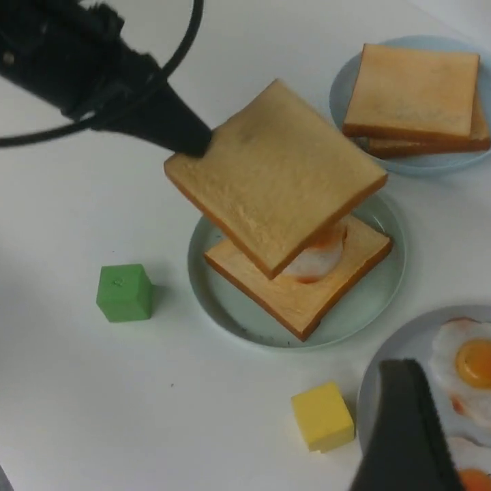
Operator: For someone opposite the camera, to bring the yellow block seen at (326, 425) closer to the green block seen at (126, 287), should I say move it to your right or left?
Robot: Right
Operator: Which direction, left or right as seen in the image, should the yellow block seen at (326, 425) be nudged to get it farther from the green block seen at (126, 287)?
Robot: Right
